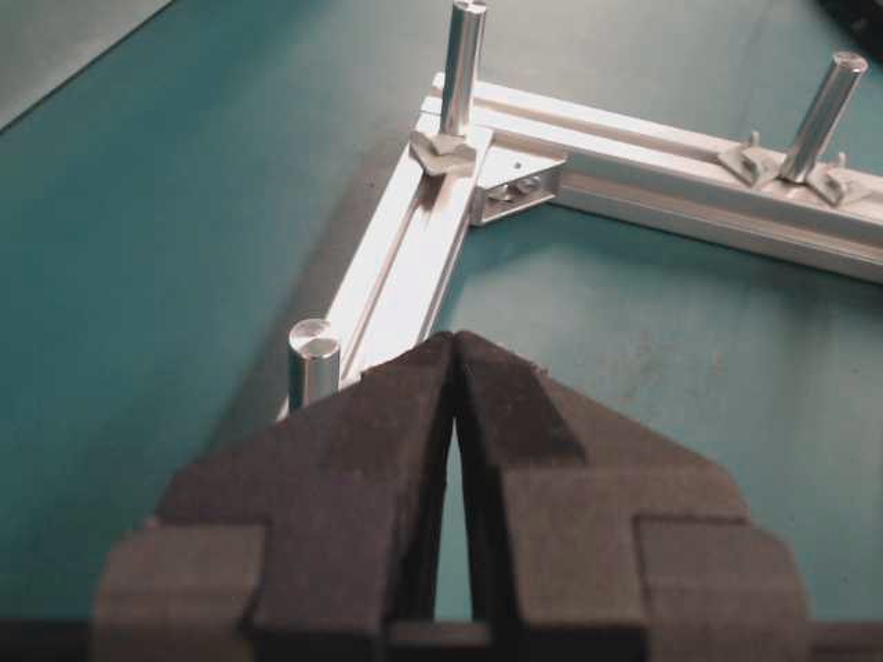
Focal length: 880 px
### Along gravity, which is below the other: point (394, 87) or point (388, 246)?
point (394, 87)

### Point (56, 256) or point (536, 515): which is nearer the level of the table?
point (56, 256)

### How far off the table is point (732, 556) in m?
0.177

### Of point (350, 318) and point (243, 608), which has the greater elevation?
point (243, 608)

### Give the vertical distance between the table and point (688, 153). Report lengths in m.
0.027

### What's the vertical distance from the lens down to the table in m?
0.228

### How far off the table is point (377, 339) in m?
0.021

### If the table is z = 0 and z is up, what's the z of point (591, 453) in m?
0.170

